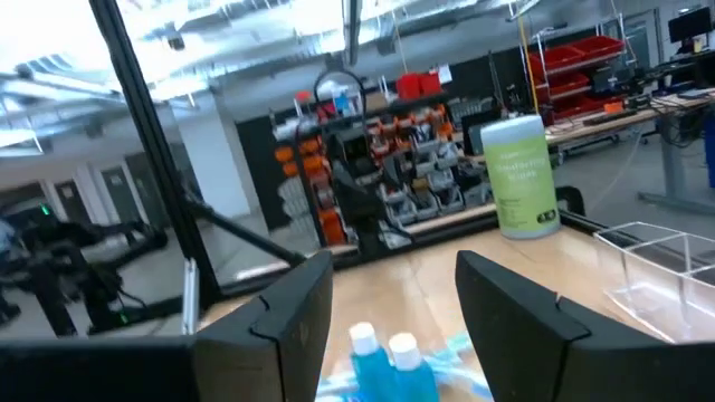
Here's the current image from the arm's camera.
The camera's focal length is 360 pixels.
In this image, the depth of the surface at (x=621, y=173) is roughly 3.57 m.
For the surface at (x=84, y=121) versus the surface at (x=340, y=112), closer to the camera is the surface at (x=340, y=112).
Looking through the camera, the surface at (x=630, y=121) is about 2.21 m away.
